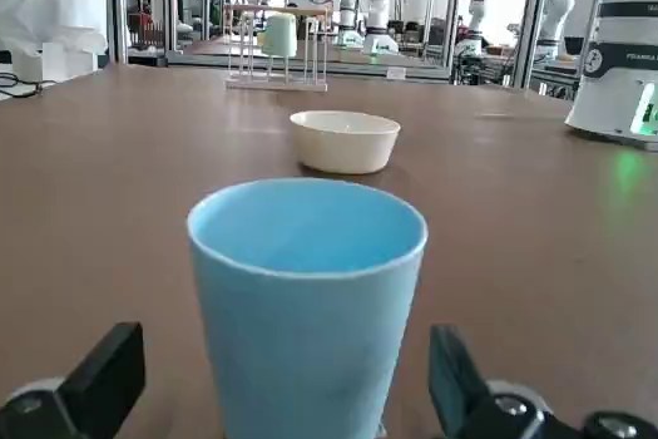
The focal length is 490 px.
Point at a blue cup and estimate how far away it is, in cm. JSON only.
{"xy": [306, 262], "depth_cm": 19.6}
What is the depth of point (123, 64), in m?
1.367
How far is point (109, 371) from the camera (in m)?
0.119
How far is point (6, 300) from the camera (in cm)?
24.9
